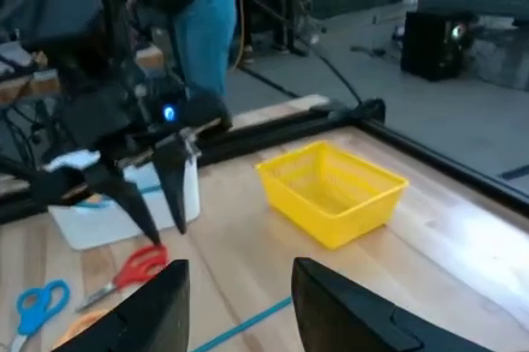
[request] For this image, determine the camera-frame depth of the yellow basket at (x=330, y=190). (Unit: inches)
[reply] ~21.0 inches.
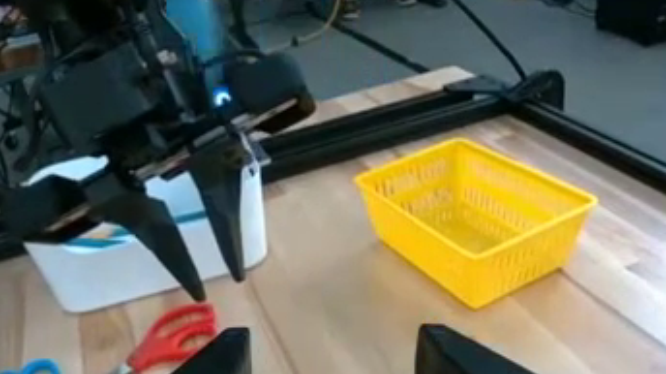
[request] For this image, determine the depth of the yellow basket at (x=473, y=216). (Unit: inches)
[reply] ~21.3 inches.
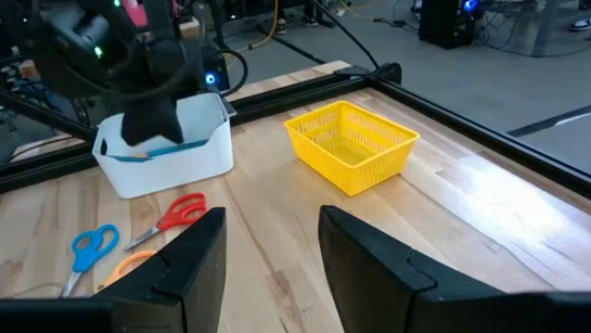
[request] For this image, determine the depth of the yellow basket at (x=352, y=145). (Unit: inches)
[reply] ~21.1 inches.
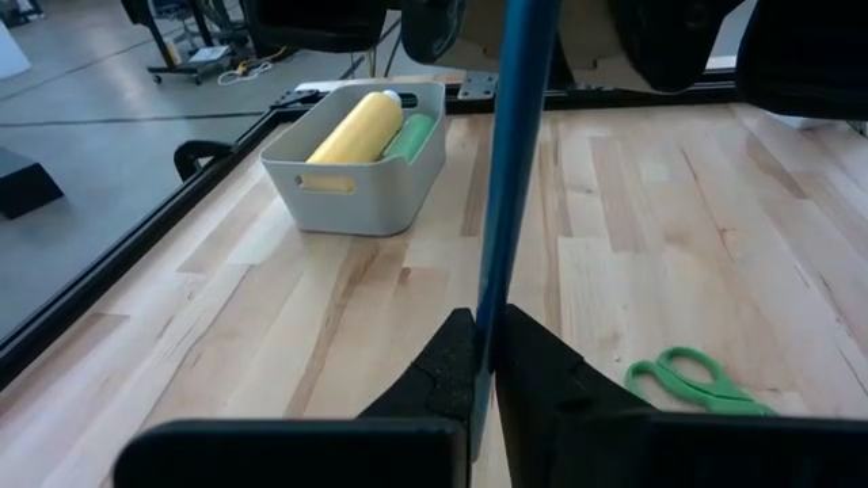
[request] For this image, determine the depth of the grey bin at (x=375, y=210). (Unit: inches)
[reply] ~15.5 inches.
